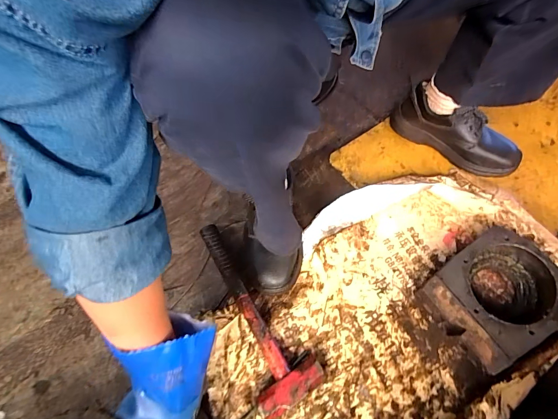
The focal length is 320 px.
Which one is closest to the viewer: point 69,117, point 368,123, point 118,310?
point 69,117

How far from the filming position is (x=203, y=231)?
0.600m

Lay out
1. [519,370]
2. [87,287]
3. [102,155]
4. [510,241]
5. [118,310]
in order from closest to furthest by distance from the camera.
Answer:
[102,155], [87,287], [118,310], [519,370], [510,241]

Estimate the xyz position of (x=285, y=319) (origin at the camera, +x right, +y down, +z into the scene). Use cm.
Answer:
(1.4, 18.6, 53.9)

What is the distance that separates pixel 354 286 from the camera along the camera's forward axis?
542 millimetres

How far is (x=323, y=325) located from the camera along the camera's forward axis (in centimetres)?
53.4

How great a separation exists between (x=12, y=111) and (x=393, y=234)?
0.537 metres

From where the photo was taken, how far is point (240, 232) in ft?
2.088

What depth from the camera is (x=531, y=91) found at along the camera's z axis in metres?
0.511

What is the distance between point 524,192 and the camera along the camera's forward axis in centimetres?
61.3

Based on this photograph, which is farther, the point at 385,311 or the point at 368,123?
the point at 368,123

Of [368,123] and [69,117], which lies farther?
[368,123]

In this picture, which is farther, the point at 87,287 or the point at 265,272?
the point at 265,272

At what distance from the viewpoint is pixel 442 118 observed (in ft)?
2.006

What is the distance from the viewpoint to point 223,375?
514 millimetres

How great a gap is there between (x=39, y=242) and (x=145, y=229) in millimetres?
79

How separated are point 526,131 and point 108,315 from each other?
2.819ft

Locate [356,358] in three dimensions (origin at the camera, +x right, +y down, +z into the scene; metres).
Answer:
(0.125, 0.236, 0.494)

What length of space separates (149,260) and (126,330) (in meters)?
0.095

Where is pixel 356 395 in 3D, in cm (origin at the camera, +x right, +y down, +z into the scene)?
(12.0, 28.1, 47.3)

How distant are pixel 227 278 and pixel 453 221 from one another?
424 mm

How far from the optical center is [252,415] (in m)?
0.488

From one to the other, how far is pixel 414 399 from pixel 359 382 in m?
0.084
